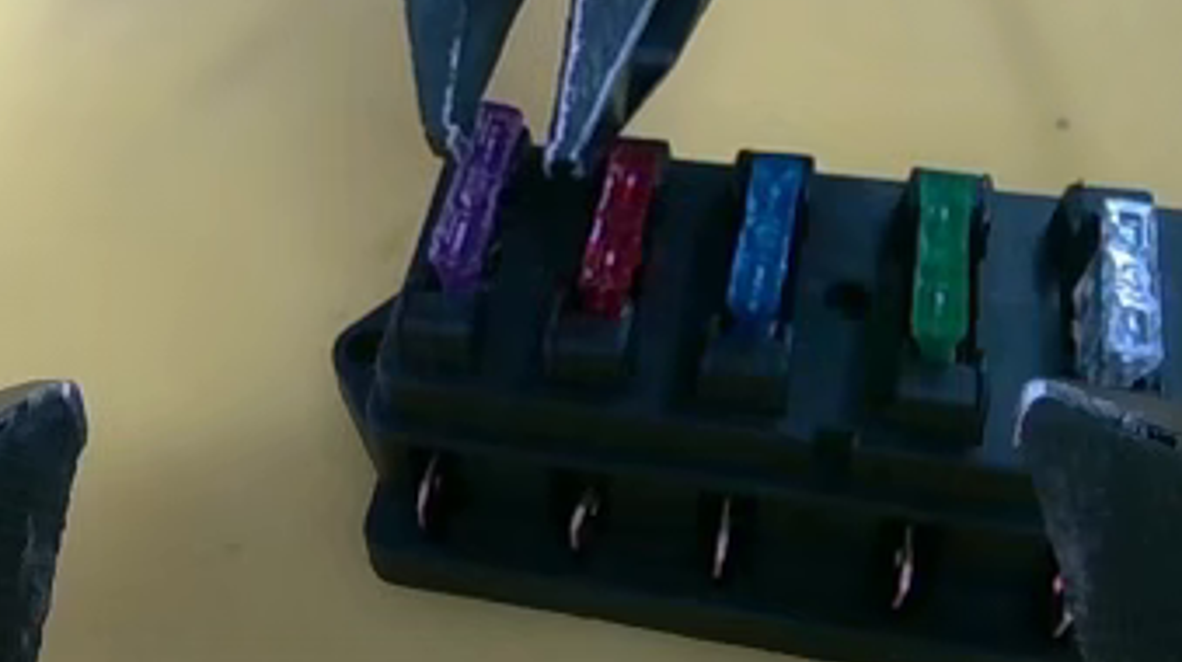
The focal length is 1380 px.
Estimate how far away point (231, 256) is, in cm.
18.3
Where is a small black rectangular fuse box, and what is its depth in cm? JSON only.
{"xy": [803, 486], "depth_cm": 13.3}
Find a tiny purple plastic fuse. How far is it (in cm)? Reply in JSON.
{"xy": [461, 235], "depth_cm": 14.2}
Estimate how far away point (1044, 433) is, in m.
0.10
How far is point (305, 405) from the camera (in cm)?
16.9
